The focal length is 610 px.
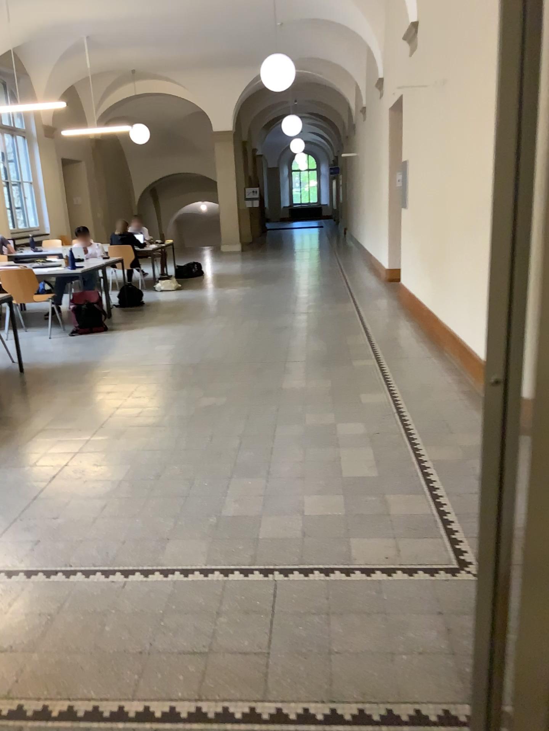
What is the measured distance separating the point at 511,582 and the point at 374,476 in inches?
83.5

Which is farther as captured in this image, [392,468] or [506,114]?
[392,468]

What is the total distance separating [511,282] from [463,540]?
1801mm

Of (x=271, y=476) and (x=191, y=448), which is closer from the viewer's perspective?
(x=271, y=476)

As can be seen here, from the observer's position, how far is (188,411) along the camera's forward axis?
436cm

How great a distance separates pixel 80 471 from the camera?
3.46 m

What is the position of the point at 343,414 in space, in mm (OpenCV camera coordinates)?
(480, 389, 4184)

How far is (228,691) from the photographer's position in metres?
1.86

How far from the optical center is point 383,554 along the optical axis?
2.55 metres

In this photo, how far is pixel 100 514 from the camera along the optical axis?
2977 mm

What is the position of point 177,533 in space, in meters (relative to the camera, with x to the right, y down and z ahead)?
(-0.44, 0.80, 2.77)

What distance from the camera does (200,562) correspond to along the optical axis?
2543 mm

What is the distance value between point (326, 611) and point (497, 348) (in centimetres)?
143

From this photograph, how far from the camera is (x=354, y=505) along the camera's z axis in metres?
2.97

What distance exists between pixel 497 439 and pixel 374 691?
107 cm

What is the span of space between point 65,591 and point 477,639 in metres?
1.69

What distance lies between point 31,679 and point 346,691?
3.26 feet

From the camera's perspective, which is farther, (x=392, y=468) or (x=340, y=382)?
(x=340, y=382)

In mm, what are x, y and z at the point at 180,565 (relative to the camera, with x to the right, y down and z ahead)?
(-387, 865, 2529)

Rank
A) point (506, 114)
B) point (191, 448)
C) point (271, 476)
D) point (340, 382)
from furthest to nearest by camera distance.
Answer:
point (340, 382) > point (191, 448) > point (271, 476) > point (506, 114)

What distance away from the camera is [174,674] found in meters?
1.94

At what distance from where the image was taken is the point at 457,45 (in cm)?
473

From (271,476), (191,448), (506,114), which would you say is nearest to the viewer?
(506,114)
